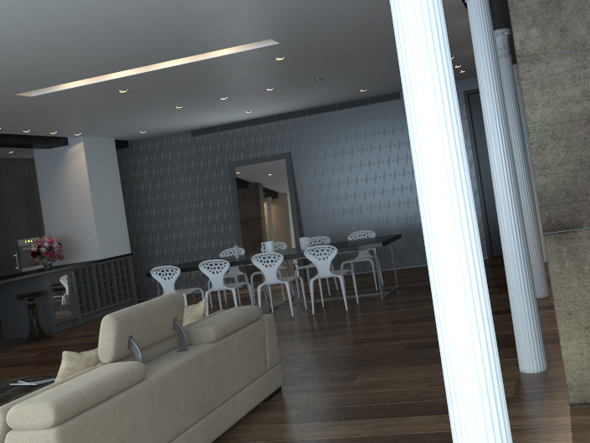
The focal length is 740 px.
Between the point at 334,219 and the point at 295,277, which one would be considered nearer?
the point at 295,277

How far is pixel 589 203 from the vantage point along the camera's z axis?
13.4 ft

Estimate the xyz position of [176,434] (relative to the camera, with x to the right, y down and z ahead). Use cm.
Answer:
(-64, 116, 416)

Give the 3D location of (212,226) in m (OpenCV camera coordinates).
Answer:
(-1.52, 0.09, 13.83)

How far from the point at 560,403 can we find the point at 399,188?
27.7 feet

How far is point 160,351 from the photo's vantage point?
15.2 ft

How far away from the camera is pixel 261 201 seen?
43.9ft

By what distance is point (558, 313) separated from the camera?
418 cm

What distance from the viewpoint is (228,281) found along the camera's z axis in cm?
1379

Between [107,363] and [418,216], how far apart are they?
8988 mm

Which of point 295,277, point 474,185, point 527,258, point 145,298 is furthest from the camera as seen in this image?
point 145,298

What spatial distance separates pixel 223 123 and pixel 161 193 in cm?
187

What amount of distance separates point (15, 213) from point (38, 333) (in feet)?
13.2

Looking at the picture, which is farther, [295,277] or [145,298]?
[145,298]

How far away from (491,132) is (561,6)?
3.77 ft

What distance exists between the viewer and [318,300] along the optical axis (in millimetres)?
10290

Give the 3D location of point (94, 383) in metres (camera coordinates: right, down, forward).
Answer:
(-0.94, 0.76, 3.59)

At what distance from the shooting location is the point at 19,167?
47.1ft

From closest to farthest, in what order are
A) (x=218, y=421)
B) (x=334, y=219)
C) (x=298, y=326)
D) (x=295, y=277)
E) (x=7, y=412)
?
(x=7, y=412)
(x=218, y=421)
(x=298, y=326)
(x=295, y=277)
(x=334, y=219)

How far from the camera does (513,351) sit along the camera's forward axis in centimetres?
571

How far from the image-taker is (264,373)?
17.7 ft

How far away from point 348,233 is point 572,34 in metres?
9.04

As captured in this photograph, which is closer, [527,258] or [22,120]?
[527,258]
